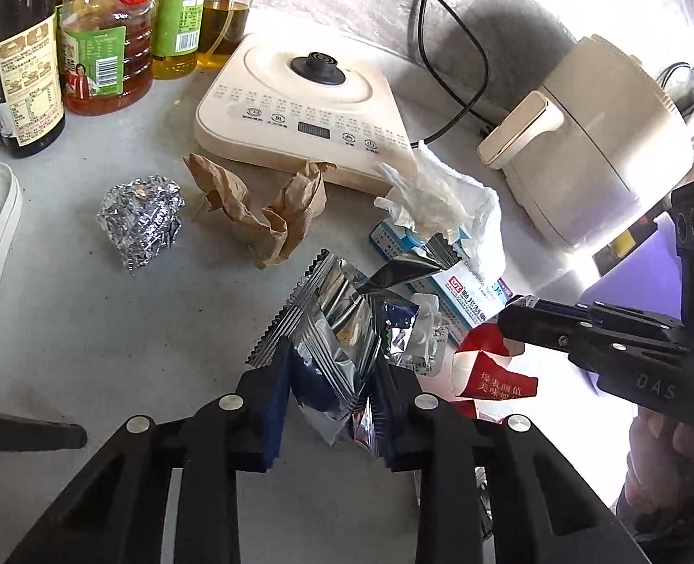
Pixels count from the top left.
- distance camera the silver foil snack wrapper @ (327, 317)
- 4.6in
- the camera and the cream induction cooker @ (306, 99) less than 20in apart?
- yes
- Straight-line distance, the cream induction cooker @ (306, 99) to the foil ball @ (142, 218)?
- 6.8in
